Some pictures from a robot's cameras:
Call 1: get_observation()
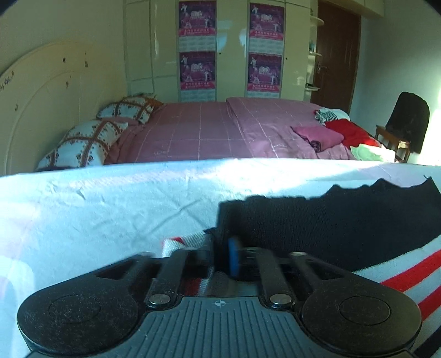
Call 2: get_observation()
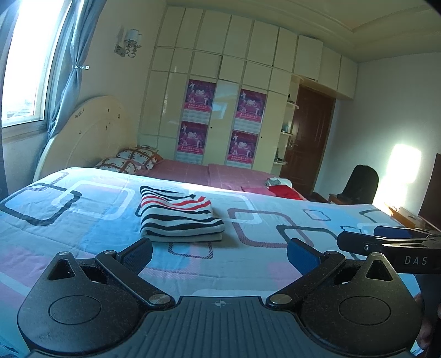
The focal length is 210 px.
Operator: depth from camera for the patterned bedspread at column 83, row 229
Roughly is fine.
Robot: 0.46 m
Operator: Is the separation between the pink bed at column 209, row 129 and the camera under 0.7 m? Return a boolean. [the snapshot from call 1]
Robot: False
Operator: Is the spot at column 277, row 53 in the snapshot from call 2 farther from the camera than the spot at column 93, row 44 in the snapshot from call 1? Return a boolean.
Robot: True
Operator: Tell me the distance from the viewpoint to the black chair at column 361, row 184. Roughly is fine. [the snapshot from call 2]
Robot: 2.60 m
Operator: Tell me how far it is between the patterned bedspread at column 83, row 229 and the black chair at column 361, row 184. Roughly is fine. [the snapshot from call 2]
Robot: 3.31 m
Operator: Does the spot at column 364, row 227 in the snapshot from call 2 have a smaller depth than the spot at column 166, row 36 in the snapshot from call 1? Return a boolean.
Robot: True
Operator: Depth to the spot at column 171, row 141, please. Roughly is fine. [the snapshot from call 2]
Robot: 2.99 m
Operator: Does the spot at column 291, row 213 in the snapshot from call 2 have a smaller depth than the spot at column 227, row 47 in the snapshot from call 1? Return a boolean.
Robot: True
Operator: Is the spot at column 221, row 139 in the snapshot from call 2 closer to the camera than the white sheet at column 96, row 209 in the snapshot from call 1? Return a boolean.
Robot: False
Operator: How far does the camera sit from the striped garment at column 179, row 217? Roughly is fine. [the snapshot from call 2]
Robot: 0.55 m
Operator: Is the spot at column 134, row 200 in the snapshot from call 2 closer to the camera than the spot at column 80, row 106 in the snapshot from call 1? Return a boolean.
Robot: True
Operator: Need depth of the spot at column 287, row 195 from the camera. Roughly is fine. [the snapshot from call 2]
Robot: 1.83 m
